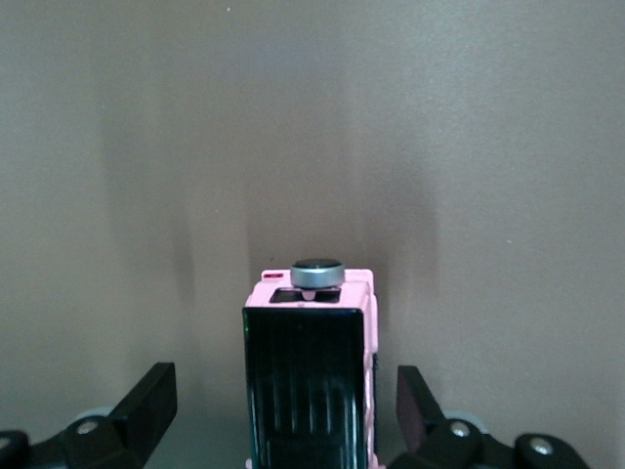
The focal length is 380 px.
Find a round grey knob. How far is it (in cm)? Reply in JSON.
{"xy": [311, 274], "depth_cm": 13.4}
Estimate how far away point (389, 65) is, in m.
0.152
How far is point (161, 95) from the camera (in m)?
0.164
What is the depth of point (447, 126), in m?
0.152
